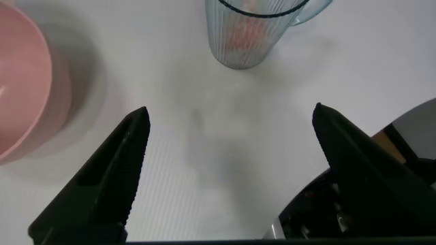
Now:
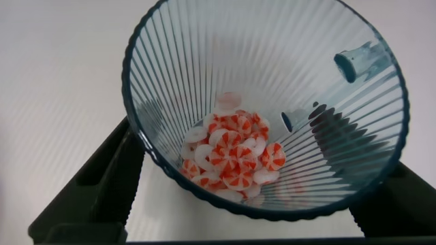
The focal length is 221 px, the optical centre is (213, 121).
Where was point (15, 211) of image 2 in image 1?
[113, 67]
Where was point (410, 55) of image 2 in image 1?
out of view
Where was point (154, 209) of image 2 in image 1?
[192, 67]
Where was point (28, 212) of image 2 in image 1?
[121, 68]
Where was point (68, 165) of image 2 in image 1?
[138, 42]
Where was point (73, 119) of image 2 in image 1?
[135, 15]
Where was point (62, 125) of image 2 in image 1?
[129, 19]
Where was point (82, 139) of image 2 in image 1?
[144, 27]
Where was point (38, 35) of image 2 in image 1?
out of view
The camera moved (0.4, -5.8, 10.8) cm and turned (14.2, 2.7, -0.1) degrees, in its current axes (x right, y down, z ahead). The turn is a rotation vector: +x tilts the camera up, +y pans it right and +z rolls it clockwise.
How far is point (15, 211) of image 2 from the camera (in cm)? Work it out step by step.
In image 1: (113, 67)
Lens distortion: small
Corrected for the turn = (113, 67) rotated by (-14.2, -2.7, 0.1) degrees = (103, 122)
Shift in y = 122 − 211 = -89 px
Pixels from centre = 122 − 121 = 1 px
Depth = (focal length × move down − pixels from centre × move ahead) ÷ shift = (221 × (-5.8) − 1 × 10.8) ÷ (-89) = (-1281.8 − 10.8) ÷ (-89) = -1292.6 ÷ (-89) = 14.5 cm
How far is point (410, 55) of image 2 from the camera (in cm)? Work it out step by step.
In image 1: out of view, so can't triangulate
Depth by eye ≈ 22.4 cm
